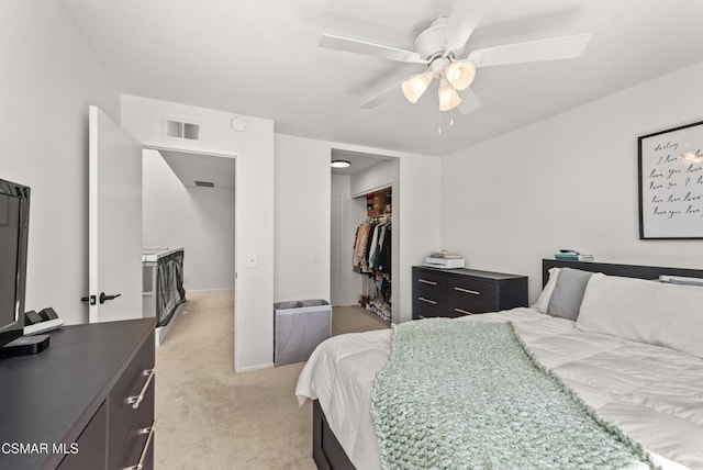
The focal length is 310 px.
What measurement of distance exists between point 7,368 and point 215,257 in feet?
20.4

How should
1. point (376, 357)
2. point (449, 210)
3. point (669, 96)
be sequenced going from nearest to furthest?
1. point (376, 357)
2. point (669, 96)
3. point (449, 210)

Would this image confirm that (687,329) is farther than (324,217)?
No

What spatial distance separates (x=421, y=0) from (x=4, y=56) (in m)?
1.65

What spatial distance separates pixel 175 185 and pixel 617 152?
6.91 metres

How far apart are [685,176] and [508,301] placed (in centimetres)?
149

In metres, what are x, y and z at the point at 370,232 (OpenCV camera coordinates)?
(0.30, -0.04, 4.85)

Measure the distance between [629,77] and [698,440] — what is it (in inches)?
90.1

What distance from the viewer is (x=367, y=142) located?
3.52 meters

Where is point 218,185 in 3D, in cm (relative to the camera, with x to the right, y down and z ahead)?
(-269, -101, 618)

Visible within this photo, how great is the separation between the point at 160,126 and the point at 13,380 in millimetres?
2346

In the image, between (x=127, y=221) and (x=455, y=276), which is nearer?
(x=127, y=221)

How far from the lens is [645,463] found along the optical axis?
712 mm

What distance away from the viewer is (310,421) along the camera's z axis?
6.70 feet

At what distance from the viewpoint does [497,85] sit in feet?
7.19

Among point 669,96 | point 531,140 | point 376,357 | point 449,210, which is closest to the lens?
point 376,357

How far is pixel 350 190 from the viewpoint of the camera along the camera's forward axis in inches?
210

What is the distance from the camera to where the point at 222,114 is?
8.93 feet

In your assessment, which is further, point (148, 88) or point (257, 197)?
point (257, 197)

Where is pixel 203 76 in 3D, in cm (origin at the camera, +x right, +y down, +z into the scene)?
(-102, -110, 212)

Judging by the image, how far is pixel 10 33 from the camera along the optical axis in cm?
112

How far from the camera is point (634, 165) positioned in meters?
2.21

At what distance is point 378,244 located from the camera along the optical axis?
181 inches
